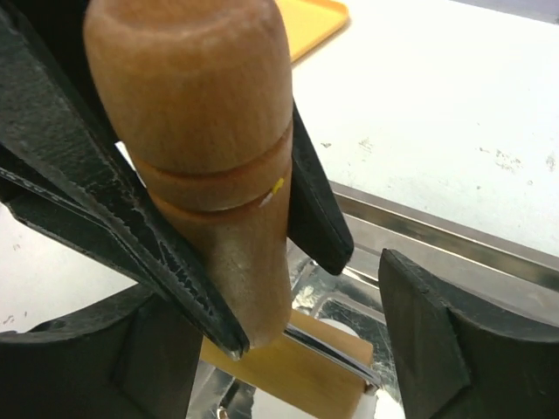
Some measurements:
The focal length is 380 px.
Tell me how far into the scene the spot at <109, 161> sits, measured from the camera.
Its depth is about 6.8cm.
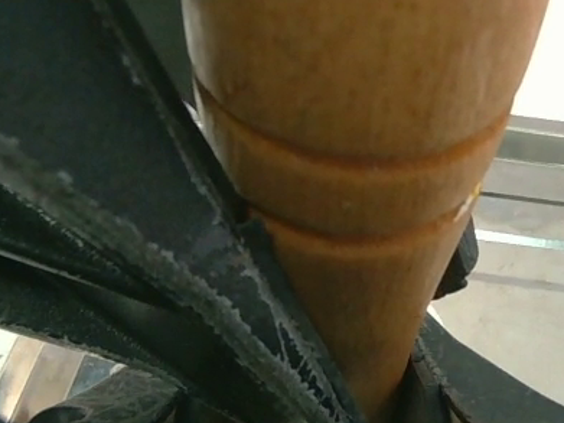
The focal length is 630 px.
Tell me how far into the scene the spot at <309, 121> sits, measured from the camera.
Its depth is about 5.2cm.
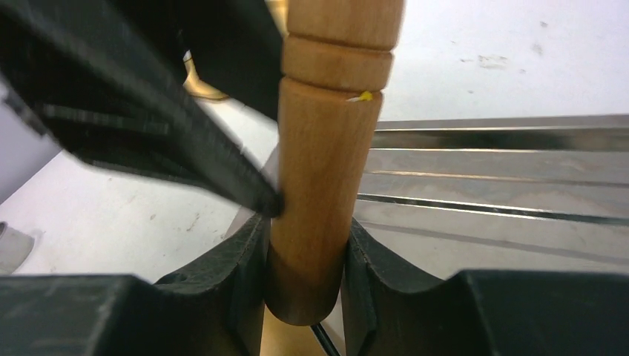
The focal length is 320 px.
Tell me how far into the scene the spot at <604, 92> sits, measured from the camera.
Its depth is about 19.1cm.
